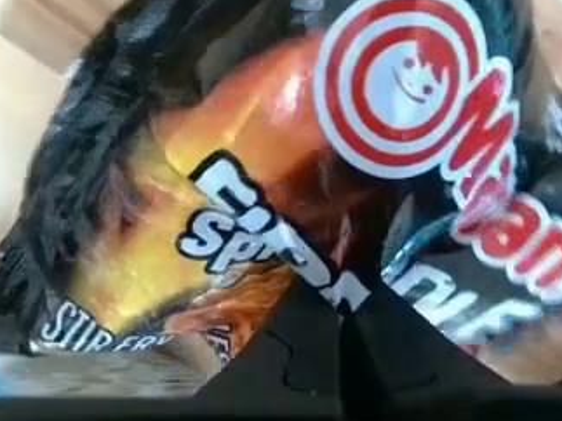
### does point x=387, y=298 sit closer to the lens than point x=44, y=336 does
Yes

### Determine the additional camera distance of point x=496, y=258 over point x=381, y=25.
Approximately 3.3 centimetres

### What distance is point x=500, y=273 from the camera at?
Approximately 11.4 centimetres

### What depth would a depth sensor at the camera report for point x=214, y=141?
Approximately 8.9 centimetres

